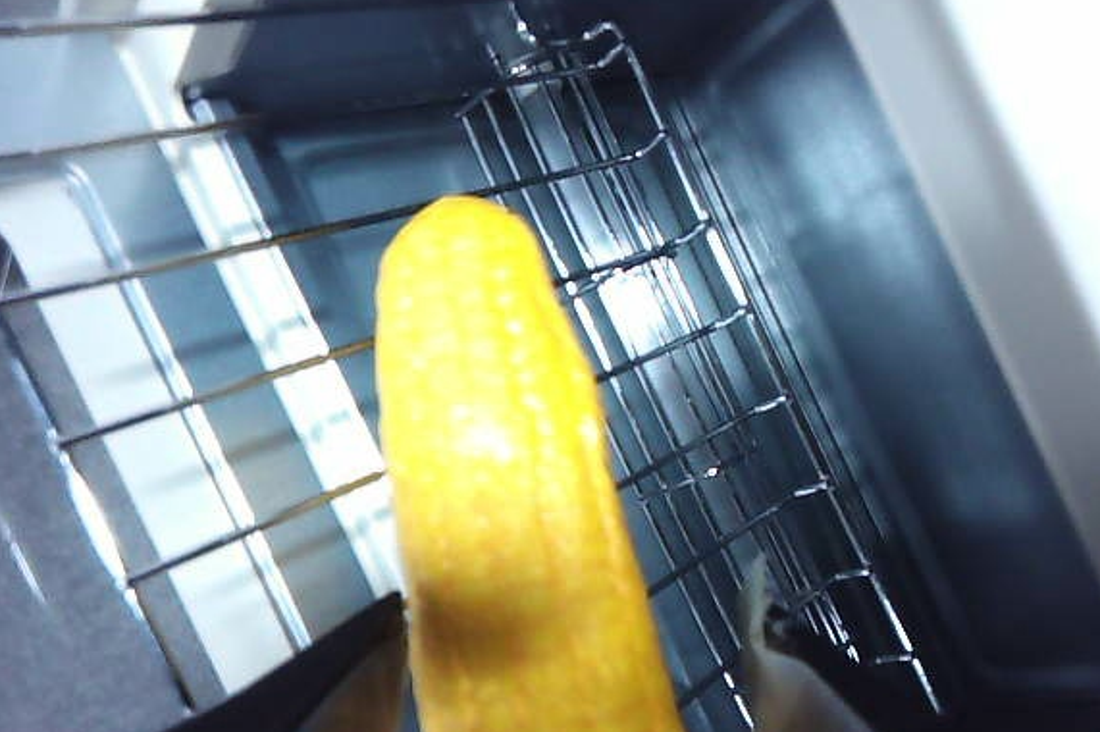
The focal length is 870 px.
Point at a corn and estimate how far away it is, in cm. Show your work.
Position in the image: (519, 567)
Endpoints: (403, 576), (633, 549)
Apparent size = sqrt((633 - 403)^2 + (576 - 549)^2) = 232 px
Real size ≈ 3.5 cm
Distance = focal length * real size / apparent size = 870 * 3.5 / 232 = 13.1 cm
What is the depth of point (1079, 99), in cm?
7.1
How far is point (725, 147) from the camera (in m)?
0.308
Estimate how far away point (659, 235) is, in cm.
28.7
